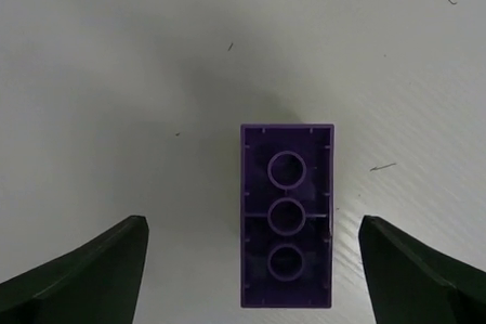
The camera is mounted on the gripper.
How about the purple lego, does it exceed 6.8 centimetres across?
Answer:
no
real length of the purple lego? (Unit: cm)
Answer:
Somewhere around 6.3 centimetres.
